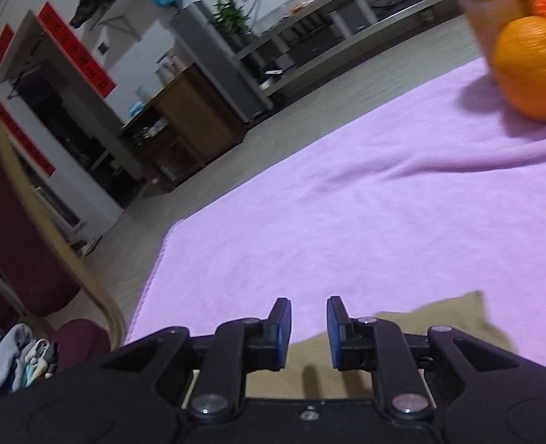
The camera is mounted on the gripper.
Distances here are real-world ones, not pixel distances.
[request] Length of the straight line joining the point at (341, 195) and the point at (150, 116)? Tell me briefly.
[reply] About 92.5 in.
[request] Length of the straight line joining the point at (402, 262) and the point at (182, 7)? Tell me briefly.
[reply] About 100.1 in.
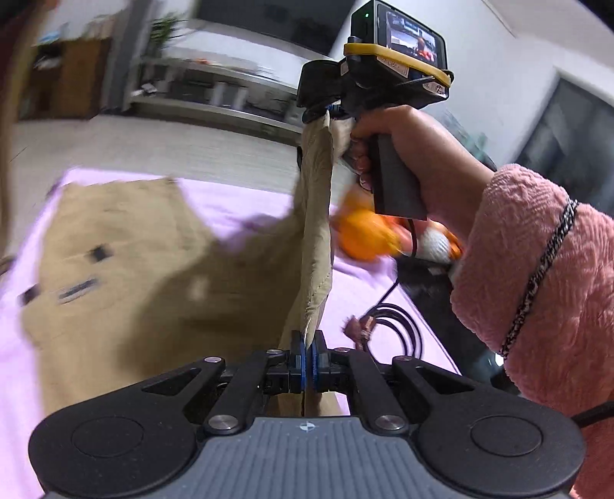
[request] Length of the straight line joining the point at (380, 128) and the point at (364, 92)? Tell me briefly.
[reply] About 1.4 in.
[request] Length of the straight line joining the point at (96, 231) and the point at (508, 114)? Tell me briefly.
[reply] About 139.8 in.
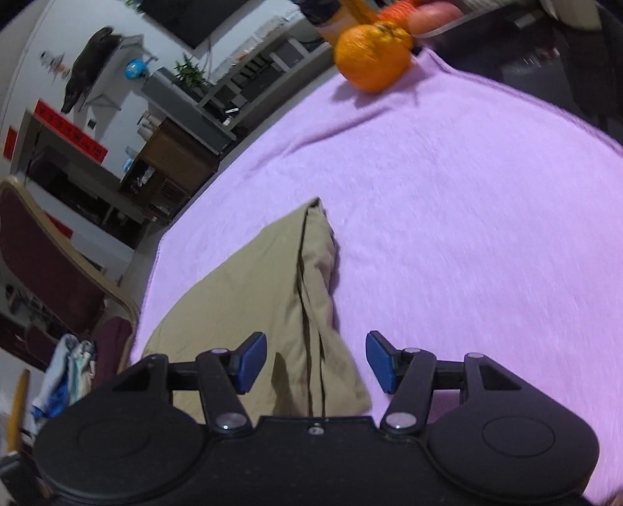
[request] Length of the straight line joining the point at (143, 74) and the point at (215, 118)? Tell me briefly.
[reply] About 32.6 in.
[request] Length of the straight line joining the point at (321, 190) and the point at (95, 248)? Tell me briefly.
[reply] About 157.1 in.
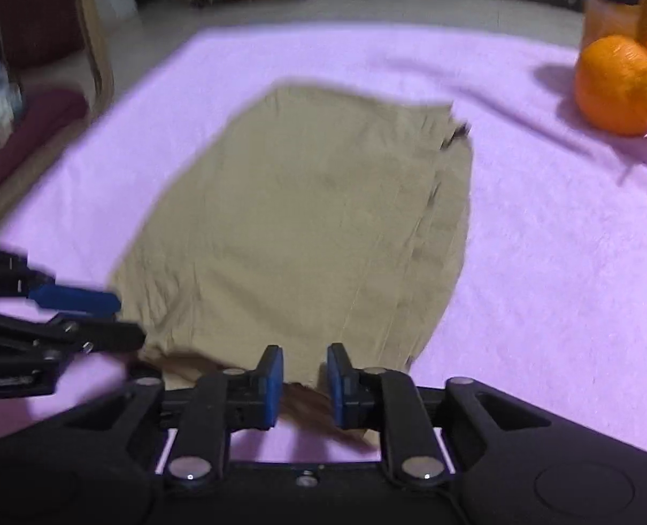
[request] Length of the straight line joining the point at (415, 229) and the point at (233, 34)? Tell me briefly.
[reply] About 21.3 in.
[request] Length of the straight line joining the point at (268, 107) and the point at (99, 114)? Tell me briefly.
[reply] About 13.3 in.
